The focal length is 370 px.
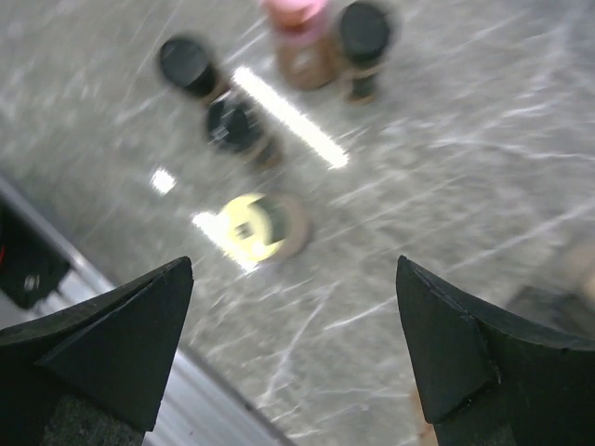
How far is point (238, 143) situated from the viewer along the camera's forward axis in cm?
24.8

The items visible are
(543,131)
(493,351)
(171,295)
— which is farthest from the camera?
(543,131)

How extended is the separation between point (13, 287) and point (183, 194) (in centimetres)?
20.3

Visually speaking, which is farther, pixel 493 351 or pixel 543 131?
pixel 543 131

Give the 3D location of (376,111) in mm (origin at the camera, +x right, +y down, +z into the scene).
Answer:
(67, -104, 344)

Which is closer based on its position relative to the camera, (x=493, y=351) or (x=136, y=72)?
(x=493, y=351)

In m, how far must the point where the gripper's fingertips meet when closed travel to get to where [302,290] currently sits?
0.21

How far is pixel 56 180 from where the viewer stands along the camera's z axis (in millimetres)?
375

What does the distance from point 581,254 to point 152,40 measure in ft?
1.50

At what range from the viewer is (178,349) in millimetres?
361

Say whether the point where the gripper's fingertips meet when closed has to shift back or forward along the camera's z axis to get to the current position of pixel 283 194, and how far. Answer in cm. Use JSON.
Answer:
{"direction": "forward", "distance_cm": 20.3}

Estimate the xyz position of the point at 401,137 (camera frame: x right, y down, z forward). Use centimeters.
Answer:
(9.0, -7.9, 34.2)

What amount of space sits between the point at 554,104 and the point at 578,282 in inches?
6.40

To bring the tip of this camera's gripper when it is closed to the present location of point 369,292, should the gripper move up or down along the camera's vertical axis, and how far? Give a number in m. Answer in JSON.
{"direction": "down", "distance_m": 0.048}

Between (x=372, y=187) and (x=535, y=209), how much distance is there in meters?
0.15

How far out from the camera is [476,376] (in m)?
0.08

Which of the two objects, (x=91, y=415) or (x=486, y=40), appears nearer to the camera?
(x=91, y=415)

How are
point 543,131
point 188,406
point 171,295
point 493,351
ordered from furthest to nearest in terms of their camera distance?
point 188,406 → point 543,131 → point 171,295 → point 493,351

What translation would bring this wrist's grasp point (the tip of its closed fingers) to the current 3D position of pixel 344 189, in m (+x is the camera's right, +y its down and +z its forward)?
(0.043, -0.049, 0.197)

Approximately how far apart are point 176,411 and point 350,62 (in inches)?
14.03

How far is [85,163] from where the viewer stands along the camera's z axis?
372 mm

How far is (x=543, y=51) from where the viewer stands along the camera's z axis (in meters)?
0.33

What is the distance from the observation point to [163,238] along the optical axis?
364 millimetres

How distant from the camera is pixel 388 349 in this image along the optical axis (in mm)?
343

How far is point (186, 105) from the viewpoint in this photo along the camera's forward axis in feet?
1.18

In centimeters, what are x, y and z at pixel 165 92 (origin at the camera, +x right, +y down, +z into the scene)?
(-13.9, -12.9, 36.3)

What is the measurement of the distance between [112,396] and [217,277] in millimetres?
271
